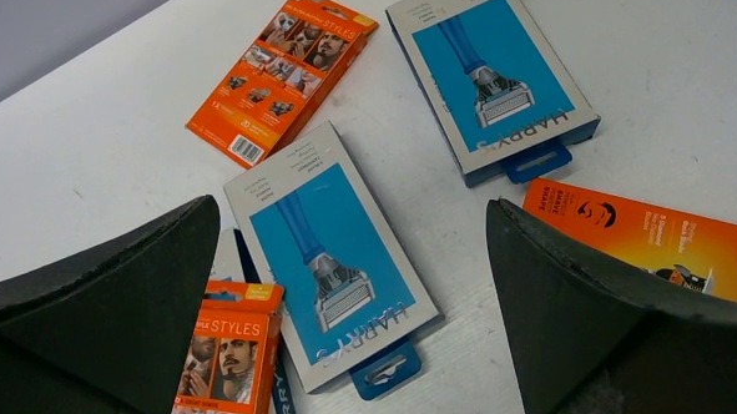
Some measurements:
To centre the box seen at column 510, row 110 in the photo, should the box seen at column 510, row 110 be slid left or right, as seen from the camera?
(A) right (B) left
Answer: B
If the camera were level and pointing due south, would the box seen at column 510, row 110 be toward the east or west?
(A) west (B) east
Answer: A
